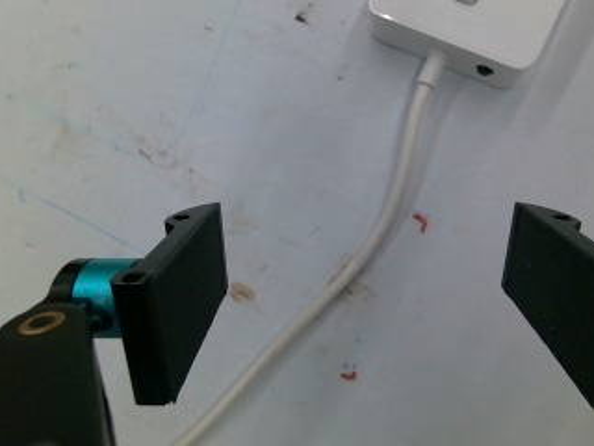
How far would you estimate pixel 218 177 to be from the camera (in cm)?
24.7

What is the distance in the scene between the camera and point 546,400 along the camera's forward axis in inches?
7.99

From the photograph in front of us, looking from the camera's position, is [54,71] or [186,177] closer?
[186,177]

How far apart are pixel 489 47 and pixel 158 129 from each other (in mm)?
192

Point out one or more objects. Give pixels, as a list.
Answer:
- cord (383, 231)

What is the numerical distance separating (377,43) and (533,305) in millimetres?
177

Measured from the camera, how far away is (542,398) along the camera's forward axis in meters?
0.203

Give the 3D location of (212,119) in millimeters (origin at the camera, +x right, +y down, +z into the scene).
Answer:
(-50, -62, 247)

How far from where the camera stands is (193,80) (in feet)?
0.820

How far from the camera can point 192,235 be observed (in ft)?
0.299

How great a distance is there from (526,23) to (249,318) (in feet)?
0.694

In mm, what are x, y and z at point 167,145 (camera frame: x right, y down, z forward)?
(-79, -47, 255)

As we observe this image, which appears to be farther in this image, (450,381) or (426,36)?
(450,381)

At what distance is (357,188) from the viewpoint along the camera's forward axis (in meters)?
0.226

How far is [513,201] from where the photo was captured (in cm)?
20.5

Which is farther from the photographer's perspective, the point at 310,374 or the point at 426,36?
the point at 310,374

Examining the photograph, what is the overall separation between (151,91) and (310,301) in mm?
162

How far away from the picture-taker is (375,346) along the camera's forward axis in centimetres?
22.5
